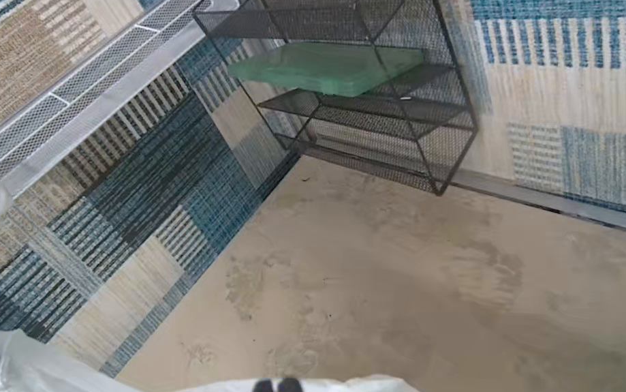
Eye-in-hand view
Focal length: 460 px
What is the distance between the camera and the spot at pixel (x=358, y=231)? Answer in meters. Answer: ~0.769 meters.
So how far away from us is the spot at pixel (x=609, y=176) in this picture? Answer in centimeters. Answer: ~61.7 centimeters.
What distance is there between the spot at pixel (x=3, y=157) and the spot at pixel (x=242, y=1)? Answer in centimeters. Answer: ~41.5 centimeters.
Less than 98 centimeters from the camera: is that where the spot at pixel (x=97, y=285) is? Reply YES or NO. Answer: YES.
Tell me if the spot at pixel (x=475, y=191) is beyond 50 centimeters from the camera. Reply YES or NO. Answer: YES.
